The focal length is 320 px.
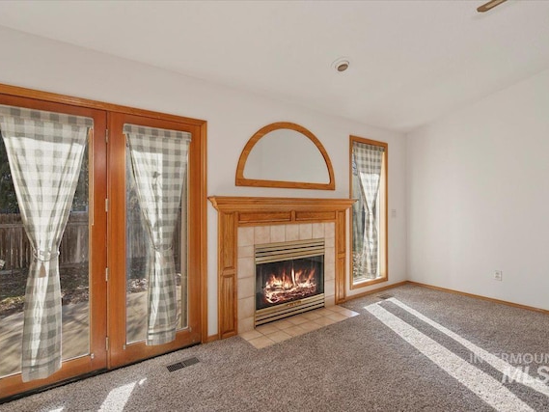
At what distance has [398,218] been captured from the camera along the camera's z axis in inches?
201

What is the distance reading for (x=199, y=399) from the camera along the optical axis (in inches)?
83.3

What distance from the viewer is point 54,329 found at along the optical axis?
2.27 metres

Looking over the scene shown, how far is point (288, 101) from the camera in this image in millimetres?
3639

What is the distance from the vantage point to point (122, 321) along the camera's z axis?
2596 mm

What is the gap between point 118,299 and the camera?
2.57m

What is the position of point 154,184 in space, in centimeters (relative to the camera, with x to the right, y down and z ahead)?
(-102, -18, 272)

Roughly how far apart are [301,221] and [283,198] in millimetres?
387

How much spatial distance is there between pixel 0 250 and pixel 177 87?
181 centimetres

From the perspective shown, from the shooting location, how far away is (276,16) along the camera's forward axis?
2340mm

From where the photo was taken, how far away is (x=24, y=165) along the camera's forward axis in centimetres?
219

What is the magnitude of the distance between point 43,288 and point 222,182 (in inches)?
64.1

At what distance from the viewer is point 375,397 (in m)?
2.11

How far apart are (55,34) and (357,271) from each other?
13.6ft

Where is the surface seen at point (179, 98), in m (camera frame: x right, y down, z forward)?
(-0.85, -0.96, 2.87)

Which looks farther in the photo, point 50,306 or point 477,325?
point 477,325

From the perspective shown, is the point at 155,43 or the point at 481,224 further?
the point at 481,224

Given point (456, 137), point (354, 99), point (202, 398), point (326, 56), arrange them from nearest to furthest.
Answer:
point (202, 398) < point (326, 56) < point (354, 99) < point (456, 137)

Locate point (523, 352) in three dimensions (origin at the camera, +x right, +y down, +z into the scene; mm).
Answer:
(2156, 1270, 2712)

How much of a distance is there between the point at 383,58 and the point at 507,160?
238 centimetres

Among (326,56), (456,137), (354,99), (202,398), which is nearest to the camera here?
(202,398)

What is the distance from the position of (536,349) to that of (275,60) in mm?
3463
